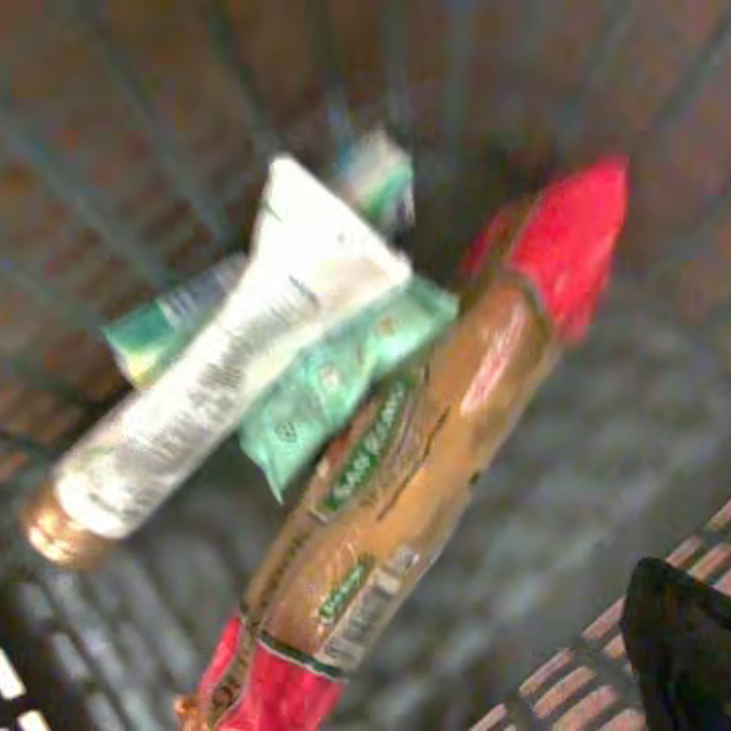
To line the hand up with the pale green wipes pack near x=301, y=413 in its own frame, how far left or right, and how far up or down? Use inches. 0.1 in left and 3.4 in down.
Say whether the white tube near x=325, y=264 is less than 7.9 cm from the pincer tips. No.
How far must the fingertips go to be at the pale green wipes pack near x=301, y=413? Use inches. Approx. 8.8 in.
